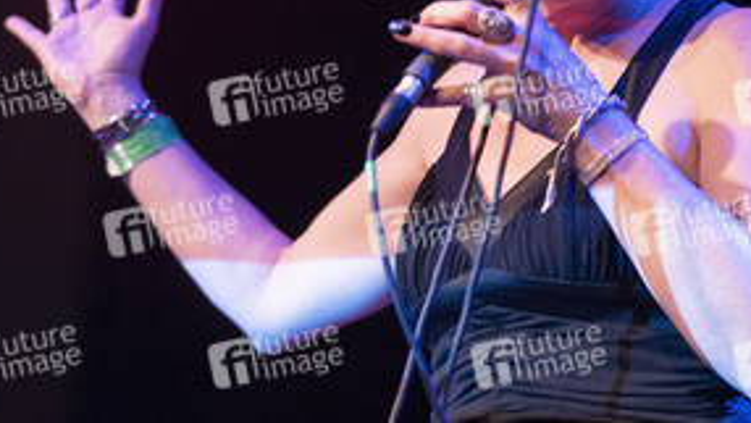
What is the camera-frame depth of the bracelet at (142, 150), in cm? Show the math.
Opposite edges: (105, 168), (173, 123)
Real size across the line of sight ≈ 6.2 cm
Size in pixels = √((173 − 105)² + (168 − 123)²) = 82 px
Focal length ≈ 4440 px
Distance = focal length × real size ÷ size in pixels = 4440 × 6.2 ÷ 82 = 335.7 cm
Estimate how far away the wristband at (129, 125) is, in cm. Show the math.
Opposite edges: (96, 142), (155, 105)
Real size across the line of sight ≈ 5.3 cm
Size in pixels = √((155 − 96)² + (142 − 105)²) = 70 px
Distance = focal length × real size ÷ size in pixels = 4440 × 5.3 ÷ 70 = 336.2 cm
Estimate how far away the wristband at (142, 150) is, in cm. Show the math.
Opposite edges: (105, 169), (174, 124)
Real size across the line of sight ≈ 6.3 cm
Size in pixels = √((174 − 105)² + (169 − 124)²) = 82 px
Distance = focal length × real size ÷ size in pixels = 4440 × 6.3 ÷ 82 = 341.1 cm
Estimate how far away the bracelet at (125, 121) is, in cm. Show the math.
Opposite edges: (96, 142), (154, 104)
Real size across the line of sight ≈ 5.3 cm
Size in pixels = √((154 − 96)² + (142 − 104)²) = 69 px
Distance = focal length × real size ÷ size in pixels = 4440 × 5.3 ÷ 69 = 341.0 cm
